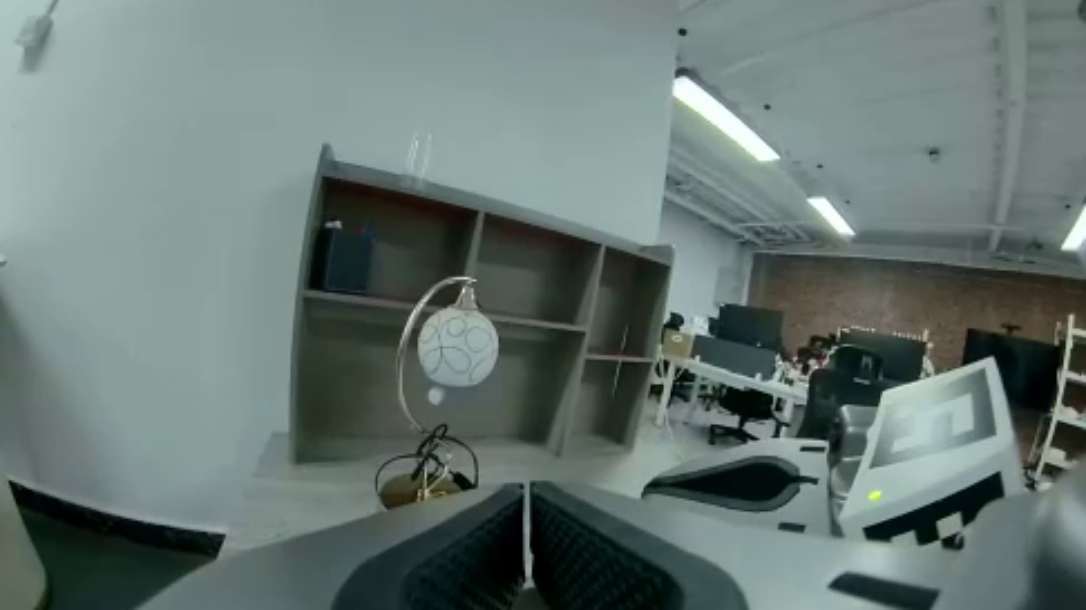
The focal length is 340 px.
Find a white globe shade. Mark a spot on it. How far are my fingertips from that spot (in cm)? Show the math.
Where the fingertips would meet: at (545, 476), depth ≈ 11.0 cm
White globe shade: at (454, 342), depth ≈ 49.5 cm
Forward = object depth − fingertip depth = 49.5 − 11.0 = 38.5 cm
Right of the fingertips ≈ -10.9 cm
Down from the fingertips ≈ -2.1 cm
Straight-line distance = √(forward² + right² + down²) = √(38.5² + (-10.9)² + (-2.1)²) = 40.1 cm
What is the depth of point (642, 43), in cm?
91.7
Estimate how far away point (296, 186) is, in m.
0.610
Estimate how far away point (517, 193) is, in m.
0.814
